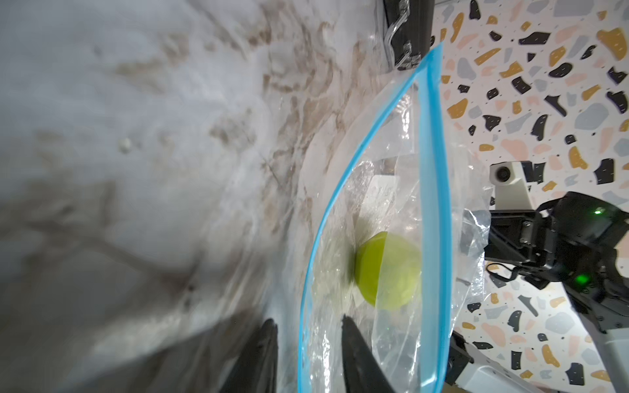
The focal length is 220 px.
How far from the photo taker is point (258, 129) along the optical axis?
0.274 feet

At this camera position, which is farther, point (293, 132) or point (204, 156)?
point (293, 132)

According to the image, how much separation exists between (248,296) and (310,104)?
95mm

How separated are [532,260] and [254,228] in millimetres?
363

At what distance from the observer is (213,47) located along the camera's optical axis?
0.064 m

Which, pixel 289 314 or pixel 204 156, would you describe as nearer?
pixel 204 156

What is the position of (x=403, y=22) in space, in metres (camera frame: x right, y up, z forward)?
(0.137, 0.250, 0.324)

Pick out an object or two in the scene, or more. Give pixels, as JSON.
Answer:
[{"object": "pear", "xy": [388, 270]}]

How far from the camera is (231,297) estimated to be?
0.076 meters

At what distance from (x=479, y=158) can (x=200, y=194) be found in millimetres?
765

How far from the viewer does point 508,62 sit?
1.881 ft

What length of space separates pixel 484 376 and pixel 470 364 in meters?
0.026

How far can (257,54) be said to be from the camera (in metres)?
0.080

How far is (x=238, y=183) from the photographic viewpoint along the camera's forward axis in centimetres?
7.6

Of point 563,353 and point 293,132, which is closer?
point 293,132

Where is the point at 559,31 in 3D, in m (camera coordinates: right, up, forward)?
(0.597, 0.388, 0.531)

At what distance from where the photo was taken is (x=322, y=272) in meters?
0.153

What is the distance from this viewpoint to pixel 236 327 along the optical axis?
7.9cm
